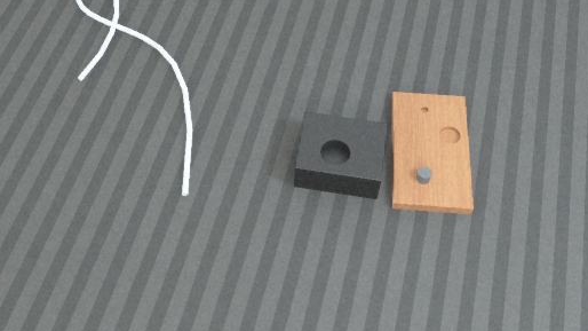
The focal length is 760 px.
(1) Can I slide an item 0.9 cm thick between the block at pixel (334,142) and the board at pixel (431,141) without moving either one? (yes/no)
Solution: no
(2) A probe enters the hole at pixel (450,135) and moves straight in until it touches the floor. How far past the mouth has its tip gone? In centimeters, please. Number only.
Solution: 0.4
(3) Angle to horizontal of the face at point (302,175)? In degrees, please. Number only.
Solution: 90
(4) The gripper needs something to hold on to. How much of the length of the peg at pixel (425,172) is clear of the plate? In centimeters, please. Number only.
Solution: 0.9
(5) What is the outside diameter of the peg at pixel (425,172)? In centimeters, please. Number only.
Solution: 1.0
